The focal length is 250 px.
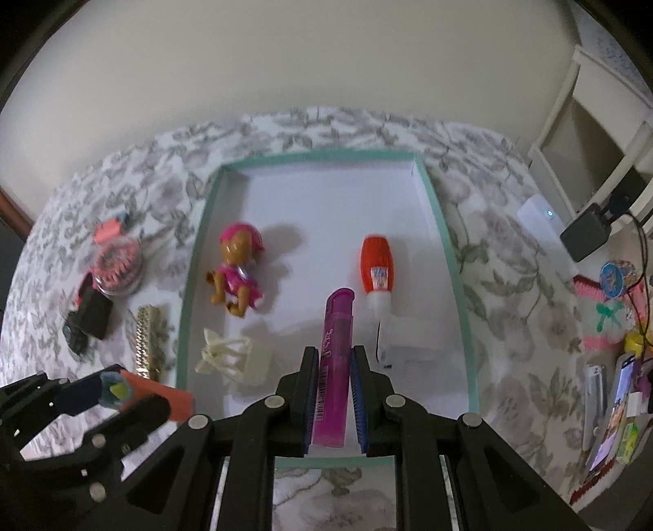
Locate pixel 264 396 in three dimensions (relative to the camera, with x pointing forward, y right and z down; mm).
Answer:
(185, -53, 87)

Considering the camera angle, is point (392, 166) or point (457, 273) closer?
point (457, 273)

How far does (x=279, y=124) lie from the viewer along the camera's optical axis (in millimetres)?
325

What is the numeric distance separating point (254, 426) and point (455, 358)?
0.592 ft

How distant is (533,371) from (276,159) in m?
0.359

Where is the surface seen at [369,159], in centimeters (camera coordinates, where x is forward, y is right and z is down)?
(26.0, 4.4, -14.7)

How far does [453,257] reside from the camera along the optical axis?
0.198 m

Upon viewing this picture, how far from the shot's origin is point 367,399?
8.3cm

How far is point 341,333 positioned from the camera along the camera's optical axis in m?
0.122

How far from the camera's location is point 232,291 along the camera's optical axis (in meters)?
0.197

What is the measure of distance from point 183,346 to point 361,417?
6.60 inches

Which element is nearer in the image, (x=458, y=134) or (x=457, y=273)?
(x=457, y=273)

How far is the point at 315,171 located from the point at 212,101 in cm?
29.6

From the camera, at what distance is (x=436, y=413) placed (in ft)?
0.573

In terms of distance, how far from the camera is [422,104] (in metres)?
0.328

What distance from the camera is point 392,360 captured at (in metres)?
0.163

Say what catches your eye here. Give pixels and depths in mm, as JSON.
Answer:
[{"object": "teal tray", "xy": [447, 245], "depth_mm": 206}]

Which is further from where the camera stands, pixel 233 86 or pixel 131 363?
pixel 233 86
